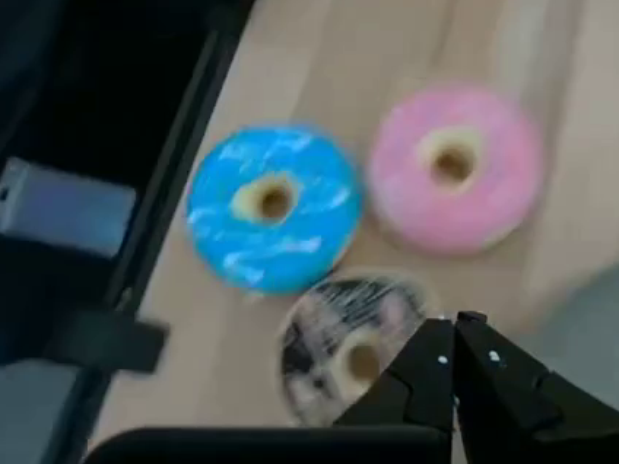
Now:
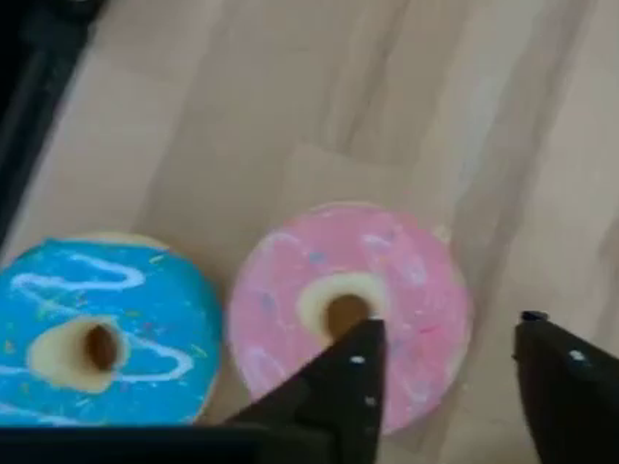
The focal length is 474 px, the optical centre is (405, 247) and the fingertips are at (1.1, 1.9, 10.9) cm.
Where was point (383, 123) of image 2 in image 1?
[458, 45]
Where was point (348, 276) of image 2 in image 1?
[452, 128]
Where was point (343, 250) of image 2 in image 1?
[447, 112]
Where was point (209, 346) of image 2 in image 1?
[355, 188]
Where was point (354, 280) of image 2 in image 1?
[456, 132]
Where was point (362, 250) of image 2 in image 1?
[460, 111]
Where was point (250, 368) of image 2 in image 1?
[388, 192]
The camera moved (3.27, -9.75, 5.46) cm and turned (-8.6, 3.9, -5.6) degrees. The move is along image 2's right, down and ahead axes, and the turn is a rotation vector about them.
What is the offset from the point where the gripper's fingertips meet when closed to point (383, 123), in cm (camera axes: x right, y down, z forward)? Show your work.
Same point in image 1: (458, 45)
Lens distortion: small
Without the rotation = (458, 45) rotated by (8.6, -3.9, 5.6) degrees = (453, -38)
Shift in y = -38 - 123 = -161 px
Pixels from centre = -38 - 247 = -285 px
Depth = (focal length × move down - pixels from centre × move ahead) / shift = (474 × (-9.75) - (-285) × 5.46) / (-161) = (-4621.5 - (-1556.1)) / (-161) = -3065.4 / (-161) = 19.0 cm
Right of the camera = (x - centre x) × depth / focal length = (383 - 405) × 19.0 / 474 = -0.9 cm
Down from the camera = (y - centre y) × depth / focal length = (123 - 247) × 19.0 / 474 = -5.0 cm
Offset = (right, down, depth) - fingertips = (-0.9, -5.0, 19.0) - (1.1, 1.9, 10.9) = (-2.0, -6.9, 8.1) cm
Between the fingers? no
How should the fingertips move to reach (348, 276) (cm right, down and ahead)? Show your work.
Same point in image 1: (452, 128)
Lens distortion: small
Without the rotation = (452, 128) rotated by (8.6, -3.9, 5.6) degrees = (437, 54)
Shift in y = 54 - 276 = -222 px
Pixels from centre = 54 - 247 = -193 px
Depth = (focal length × move down - pixels from centre × move ahead) / shift = (474 × (-9.75) - (-193) × 5.46) / (-222) = (-4621.5 - (-1053.78)) / (-222) = -3567.72 / (-222) = 16.1 cm
Right of the camera = (x - centre x) × depth / focal length = (348 - 405) × 16.1 / 474 = -1.9 cm
Down from the camera = (y - centre y) × depth / focal length = (276 - 247) × 16.1 / 474 = 1.0 cm
Offset = (right, down, depth) - fingertips = (-1.9, 1.0, 16.1) - (1.1, 1.9, 10.9) = (-3.0, -0.9, 5.2) cm
Between the fingers? no
